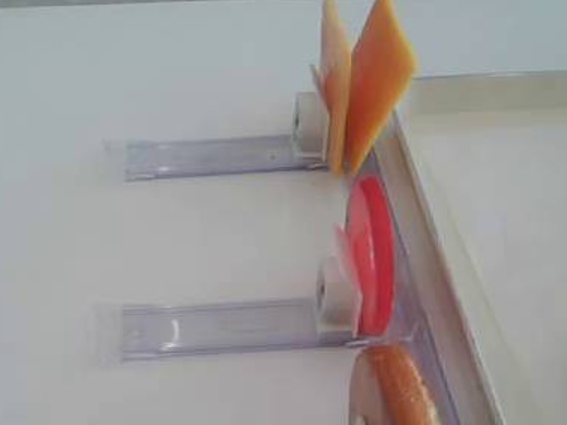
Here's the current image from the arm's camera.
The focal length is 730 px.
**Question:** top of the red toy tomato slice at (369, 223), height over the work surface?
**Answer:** 8.1 cm

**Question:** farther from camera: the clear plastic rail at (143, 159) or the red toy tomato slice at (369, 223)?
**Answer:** the clear plastic rail

